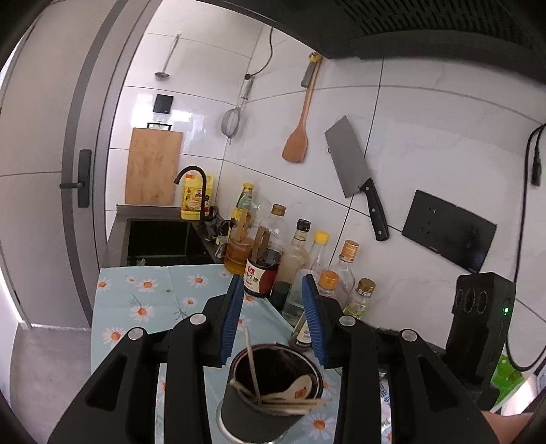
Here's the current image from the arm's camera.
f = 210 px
Query: Which lies at a shorter distance from the camera: the point at (260, 148) or the point at (221, 389)?
Result: Between the point at (221, 389) and the point at (260, 148), the nearer to the camera turns out to be the point at (221, 389).
Query: Would you say the point at (336, 227) sits under 20 cm away from the camera? Return a boolean.
Result: false
Query: Report the depth value at the point at (304, 197).
Result: From the lens, the point at (304, 197) is about 56.0 cm away.
Query: I'm trying to figure out how much farther back the point at (235, 111) is than the point at (189, 337). Any idea?
Result: Measured from the camera, the point at (235, 111) sits behind the point at (189, 337) by 77.3 cm.
